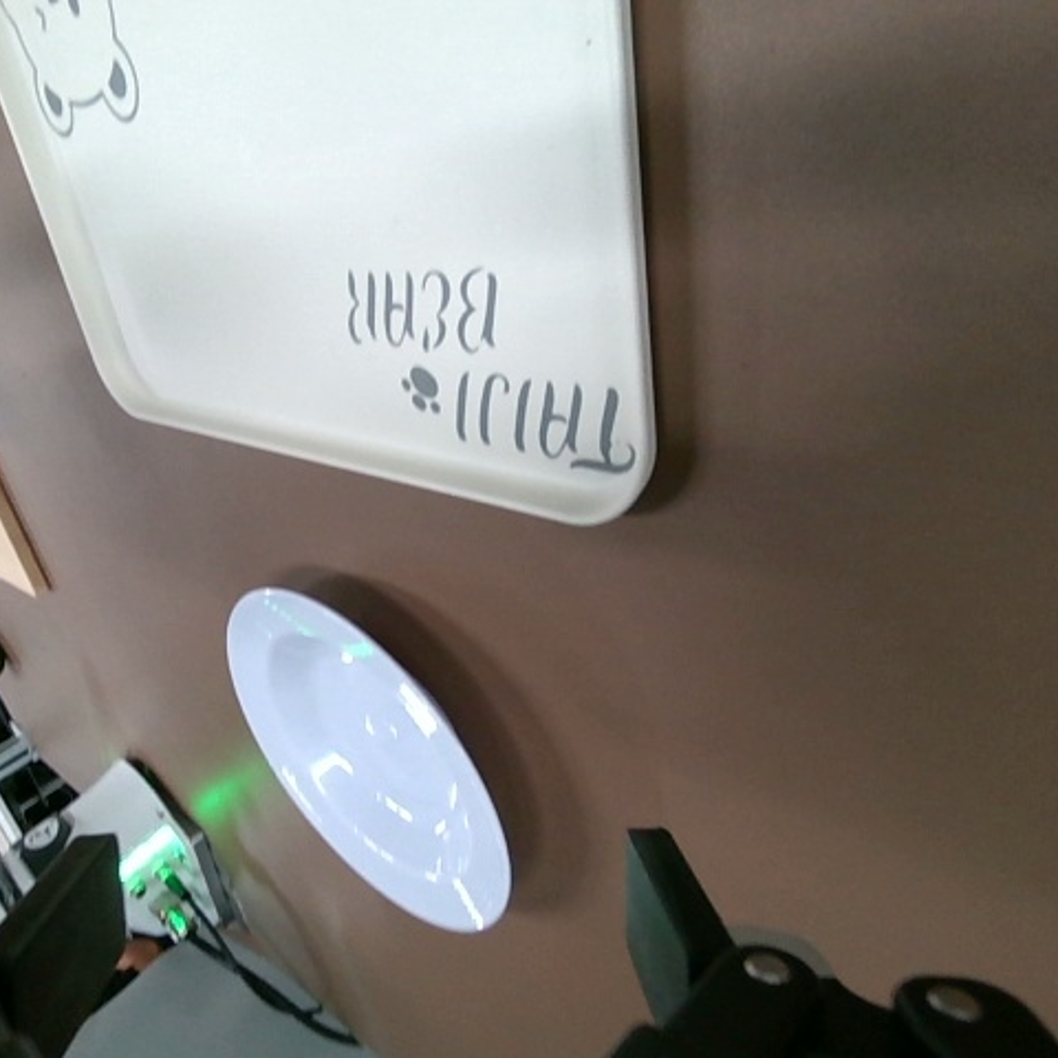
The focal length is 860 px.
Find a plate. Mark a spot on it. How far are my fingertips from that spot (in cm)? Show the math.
Where the fingertips would meet: pixel (376, 842), depth ≈ 16.4 cm
Plate: pixel (362, 748), depth ≈ 51.1 cm
Forward = object depth - fingertip depth = 51.1 - 16.4 = 34.7 cm
Right of the fingertips ≈ -3.1 cm
Down from the fingertips ≈ 7.0 cm
Total distance = √(forward² + right² + down²) = √(34.7² + (-3.1)² + 7.0²) = 35.5 cm
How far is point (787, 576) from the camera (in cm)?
26.4
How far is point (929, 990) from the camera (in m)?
0.098
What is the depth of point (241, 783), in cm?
73.2
